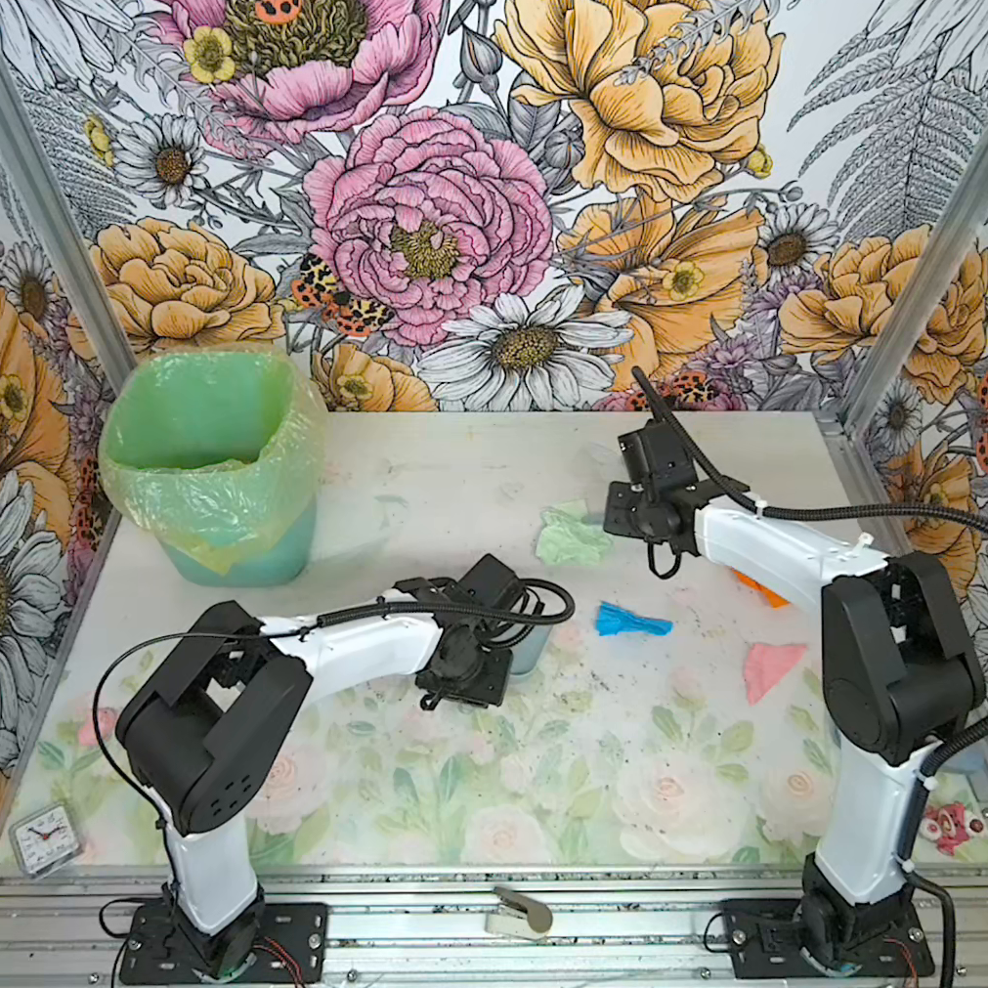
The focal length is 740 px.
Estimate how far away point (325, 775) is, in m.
0.860
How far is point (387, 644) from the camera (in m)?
0.600
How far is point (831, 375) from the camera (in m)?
1.228
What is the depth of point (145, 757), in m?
0.492
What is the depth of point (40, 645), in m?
0.963
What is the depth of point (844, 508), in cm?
61.0
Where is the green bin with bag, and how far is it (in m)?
(205, 450), 1.060 m
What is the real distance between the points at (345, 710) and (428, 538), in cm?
28.1
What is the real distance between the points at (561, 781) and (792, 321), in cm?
76.3
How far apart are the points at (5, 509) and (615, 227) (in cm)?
85.3
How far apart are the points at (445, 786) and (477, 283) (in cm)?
67.7
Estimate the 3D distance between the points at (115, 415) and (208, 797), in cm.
55.0
